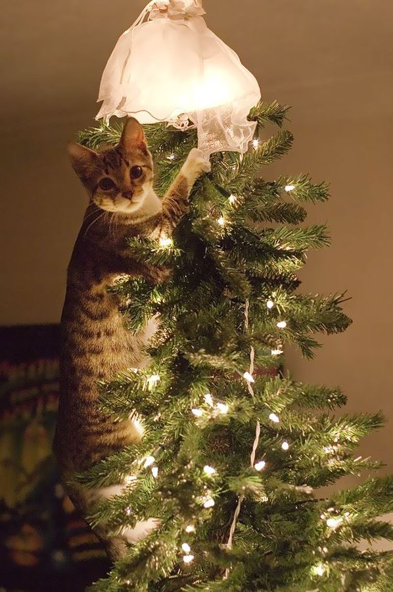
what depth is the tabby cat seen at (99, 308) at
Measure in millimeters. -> roughly 1039 millimeters
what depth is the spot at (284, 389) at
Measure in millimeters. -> roughly 902 millimeters
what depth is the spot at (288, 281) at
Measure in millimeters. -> roughly 943 millimeters
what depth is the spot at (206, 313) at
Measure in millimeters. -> roughly 886 millimeters
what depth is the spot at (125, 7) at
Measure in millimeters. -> roughly 1207 millimeters
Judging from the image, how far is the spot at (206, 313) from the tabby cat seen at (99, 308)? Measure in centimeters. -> roughly 20.0 centimeters
